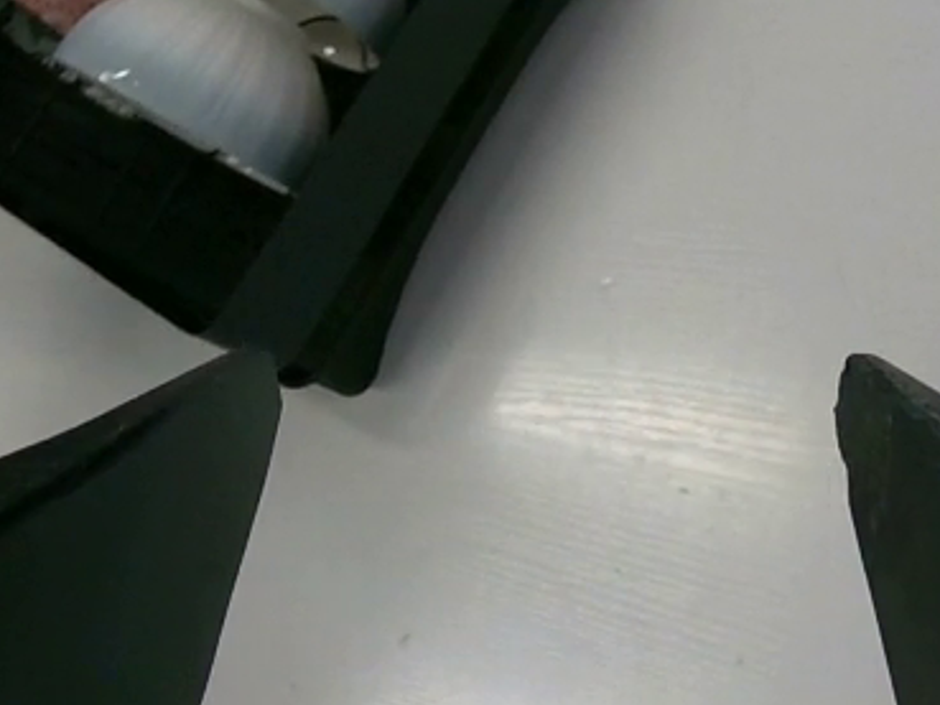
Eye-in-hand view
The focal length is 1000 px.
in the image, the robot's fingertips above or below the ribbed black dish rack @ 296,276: below
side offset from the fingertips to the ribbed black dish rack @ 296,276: left 11.6 centimetres
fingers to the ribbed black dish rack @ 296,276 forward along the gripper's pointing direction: 17.6 centimetres
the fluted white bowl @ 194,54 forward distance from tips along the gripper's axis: 22.9 centimetres
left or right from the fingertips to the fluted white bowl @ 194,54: left
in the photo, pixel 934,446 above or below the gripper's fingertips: below
